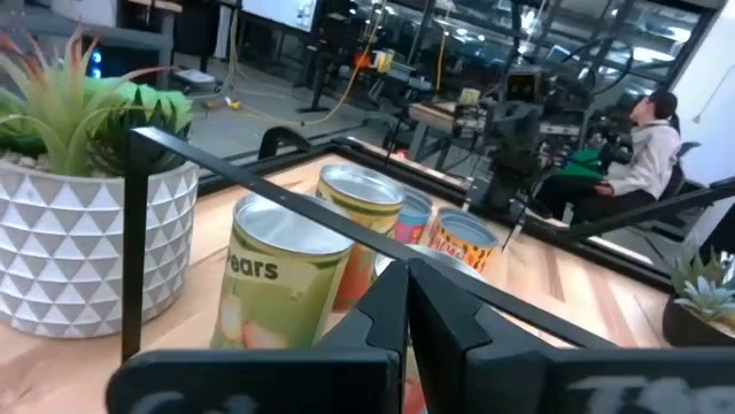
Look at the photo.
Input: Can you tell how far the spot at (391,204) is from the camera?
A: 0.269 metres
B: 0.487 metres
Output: A
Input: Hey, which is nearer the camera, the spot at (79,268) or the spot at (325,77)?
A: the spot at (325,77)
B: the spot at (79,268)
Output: B
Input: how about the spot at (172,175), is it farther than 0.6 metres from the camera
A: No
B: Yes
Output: A
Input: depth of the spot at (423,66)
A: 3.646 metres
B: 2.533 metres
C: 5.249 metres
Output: A
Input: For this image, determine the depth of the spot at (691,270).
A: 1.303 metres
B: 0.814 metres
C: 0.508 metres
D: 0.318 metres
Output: C
